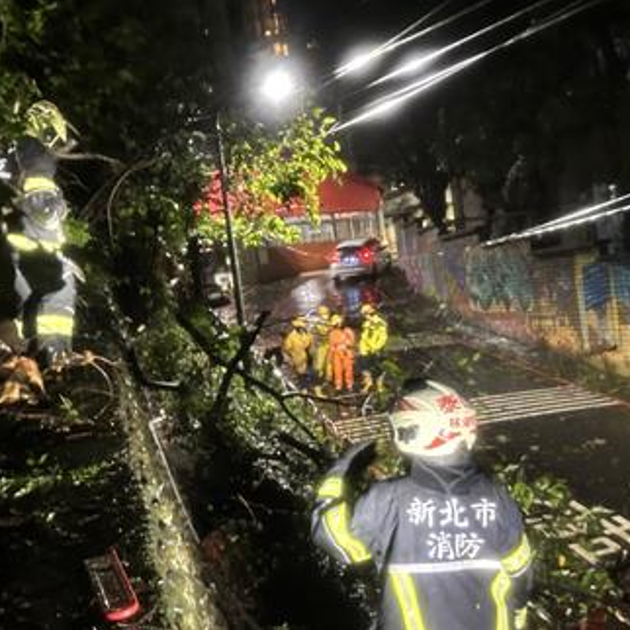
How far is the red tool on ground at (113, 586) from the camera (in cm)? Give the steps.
Edges: (100, 555), (127, 622)
True size ~ 30.8 cm
Size in pixels = sqrt((127 - 100)**2 + (622 - 555)**2) = 72 px
Focal length ~ 680 px
Distance from the camera = focal length * true size / size in pixels = 680 * 30.8 / 72 = 290.9 cm
